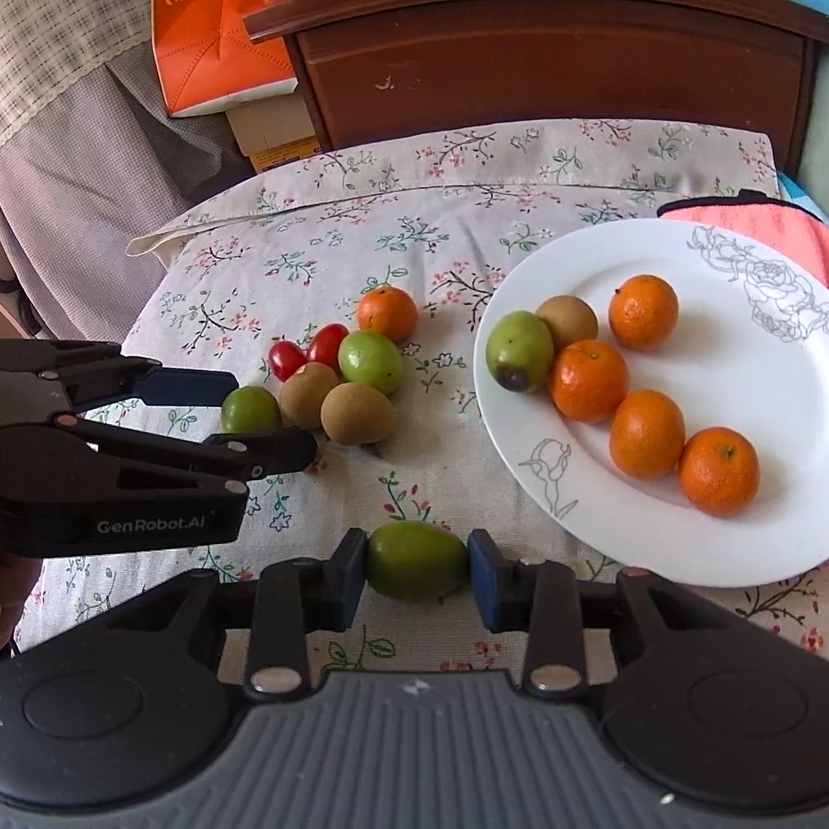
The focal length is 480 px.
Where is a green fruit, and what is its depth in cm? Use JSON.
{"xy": [416, 559], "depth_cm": 13.2}
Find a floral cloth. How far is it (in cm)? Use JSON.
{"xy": [433, 217], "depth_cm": 30.6}
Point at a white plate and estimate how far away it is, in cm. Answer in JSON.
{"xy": [763, 355], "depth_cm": 17.9}
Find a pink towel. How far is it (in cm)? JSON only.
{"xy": [780, 226], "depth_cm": 20.3}
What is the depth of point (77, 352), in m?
0.17
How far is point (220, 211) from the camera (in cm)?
36.7
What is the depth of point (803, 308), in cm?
17.8
